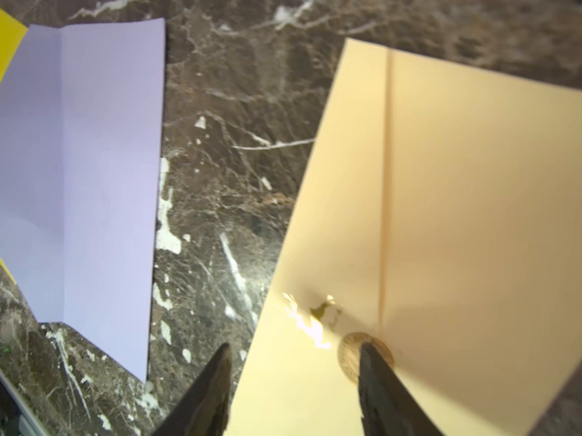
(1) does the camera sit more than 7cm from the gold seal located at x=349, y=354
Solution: yep
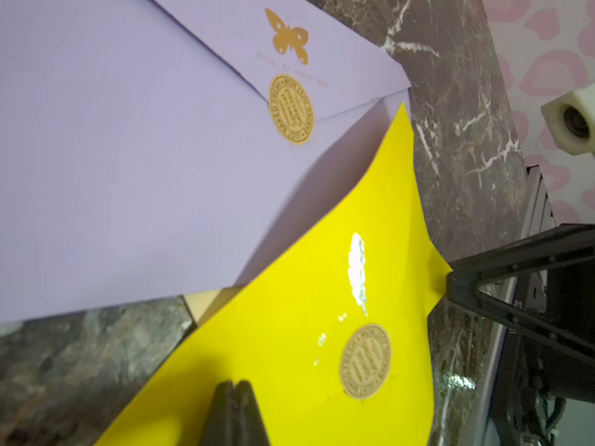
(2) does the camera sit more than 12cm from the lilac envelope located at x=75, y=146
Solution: nope
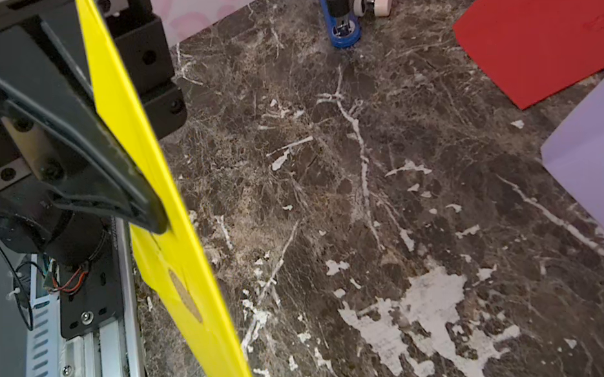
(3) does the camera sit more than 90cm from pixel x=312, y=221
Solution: nope
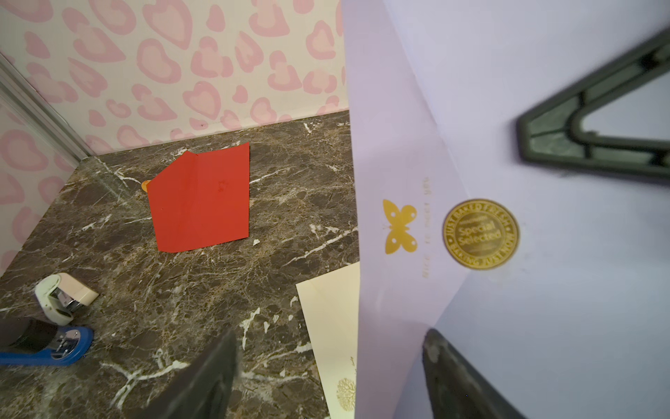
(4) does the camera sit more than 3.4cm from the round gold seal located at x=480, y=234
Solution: yep
